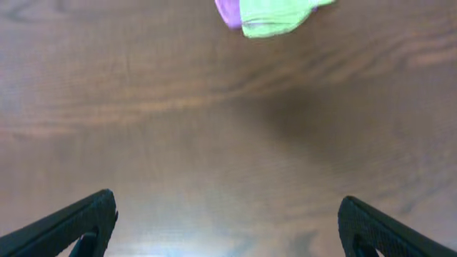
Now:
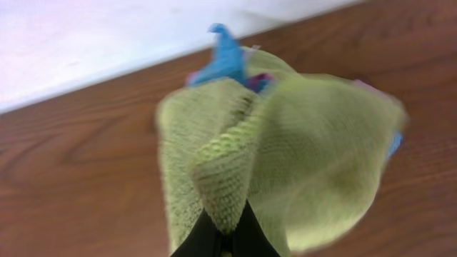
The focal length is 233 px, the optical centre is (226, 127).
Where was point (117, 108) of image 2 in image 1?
out of view
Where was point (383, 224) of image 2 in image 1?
[354, 22]
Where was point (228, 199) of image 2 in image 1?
moved
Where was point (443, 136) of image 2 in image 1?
out of view
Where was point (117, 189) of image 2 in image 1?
[159, 9]
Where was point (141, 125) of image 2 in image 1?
out of view
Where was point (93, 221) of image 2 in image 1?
[138, 30]
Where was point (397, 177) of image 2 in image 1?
out of view
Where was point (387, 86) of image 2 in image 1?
out of view
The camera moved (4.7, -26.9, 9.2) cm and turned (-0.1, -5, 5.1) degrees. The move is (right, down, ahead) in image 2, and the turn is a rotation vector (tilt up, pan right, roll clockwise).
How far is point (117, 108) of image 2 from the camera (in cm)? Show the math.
Match in image 1: out of view, so can't triangulate
Depth ~ 33.6 cm
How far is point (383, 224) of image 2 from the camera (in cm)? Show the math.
Match in image 1: (354, 22)
Lens distortion: small
Corrected for the turn = (354, 22) rotated by (0.1, 5, -5.1) degrees = (371, 3)
Parallax in y = 3 - 224 = -221 px
Pixels from centre = 3 - 127 = -124 px
Depth = (focal length * move down - pixels from centre * move ahead) / parallax = (233 * (-26.9) - (-124) * 9.2) / (-221) = (-6267.7 - (-1140.8)) / (-221) = -5126.9 / (-221) = 23.2 cm
